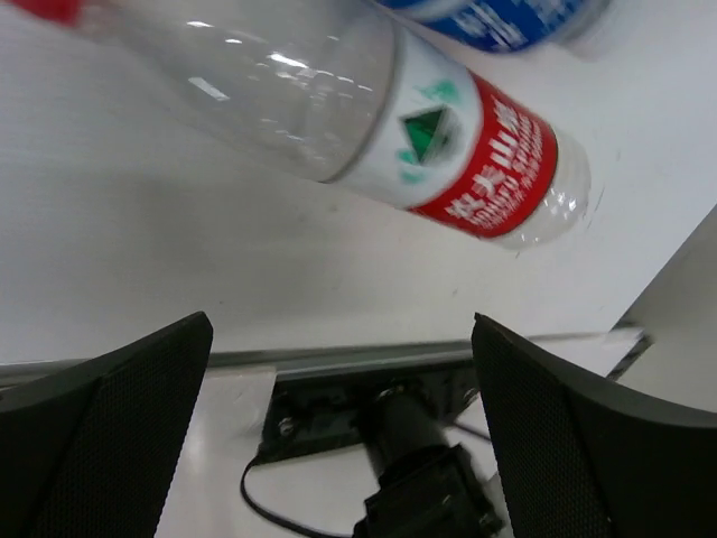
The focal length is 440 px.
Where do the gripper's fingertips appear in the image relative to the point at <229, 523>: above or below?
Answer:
above
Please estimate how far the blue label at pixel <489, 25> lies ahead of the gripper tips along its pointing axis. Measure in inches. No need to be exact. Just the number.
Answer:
3
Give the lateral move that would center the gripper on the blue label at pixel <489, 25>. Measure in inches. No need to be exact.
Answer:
2 right
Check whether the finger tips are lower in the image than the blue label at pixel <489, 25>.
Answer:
yes
